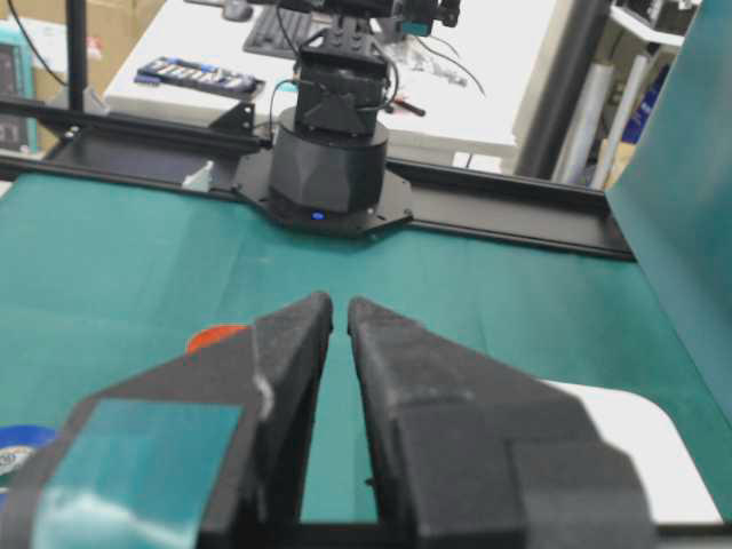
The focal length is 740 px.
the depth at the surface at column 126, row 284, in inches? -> Roughly 25.8in.
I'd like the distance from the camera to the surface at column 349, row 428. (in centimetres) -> Its depth is about 54.5cm.
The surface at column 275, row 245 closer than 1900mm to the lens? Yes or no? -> yes
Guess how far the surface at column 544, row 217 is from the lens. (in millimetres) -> It's about 947mm away.
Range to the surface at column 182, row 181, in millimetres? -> Looks like 856mm.
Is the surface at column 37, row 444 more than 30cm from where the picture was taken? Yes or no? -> yes
